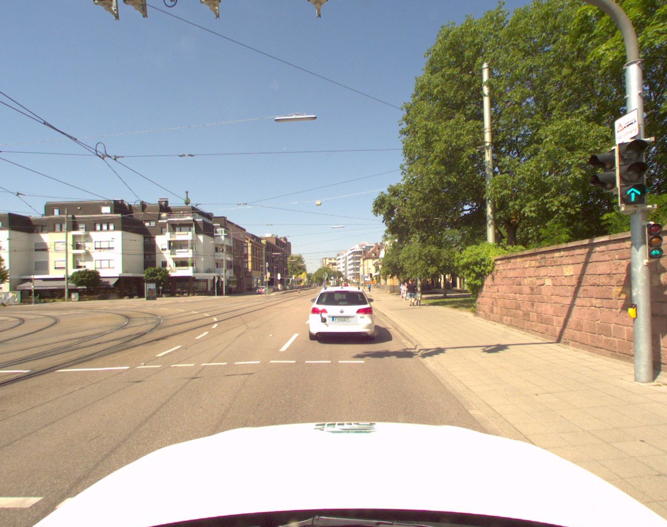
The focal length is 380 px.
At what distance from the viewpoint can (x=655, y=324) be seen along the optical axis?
18.2ft

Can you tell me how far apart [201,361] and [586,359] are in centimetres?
709

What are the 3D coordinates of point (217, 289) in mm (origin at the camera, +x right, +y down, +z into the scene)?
(-18892, 4179, 61739)

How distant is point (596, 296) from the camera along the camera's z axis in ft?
22.7

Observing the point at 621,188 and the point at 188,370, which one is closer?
the point at 621,188

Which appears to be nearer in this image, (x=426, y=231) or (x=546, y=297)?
(x=546, y=297)

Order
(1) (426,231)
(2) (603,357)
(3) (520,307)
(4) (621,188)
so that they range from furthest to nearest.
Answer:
(1) (426,231) > (3) (520,307) > (2) (603,357) > (4) (621,188)

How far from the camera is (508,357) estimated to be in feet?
22.5

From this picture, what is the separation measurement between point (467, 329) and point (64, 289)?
180ft

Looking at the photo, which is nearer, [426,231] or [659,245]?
[659,245]

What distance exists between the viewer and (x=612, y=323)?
540 centimetres

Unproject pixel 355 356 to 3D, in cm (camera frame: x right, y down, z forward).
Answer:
(46, 189, 768)

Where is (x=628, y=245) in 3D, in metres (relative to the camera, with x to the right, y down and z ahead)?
(4.79, -0.29, 6.06)

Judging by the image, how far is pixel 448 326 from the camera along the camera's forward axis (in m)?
11.1

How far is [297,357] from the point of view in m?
7.53

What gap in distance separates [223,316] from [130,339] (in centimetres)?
776

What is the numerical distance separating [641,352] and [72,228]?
67.5 meters

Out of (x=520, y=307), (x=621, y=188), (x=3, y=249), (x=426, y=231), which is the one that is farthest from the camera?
(x=3, y=249)

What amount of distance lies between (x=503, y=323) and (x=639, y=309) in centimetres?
517

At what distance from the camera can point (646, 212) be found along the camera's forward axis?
718 cm

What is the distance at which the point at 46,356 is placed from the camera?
9.14 m

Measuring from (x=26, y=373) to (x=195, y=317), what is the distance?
471 inches

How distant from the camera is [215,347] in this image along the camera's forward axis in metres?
9.42
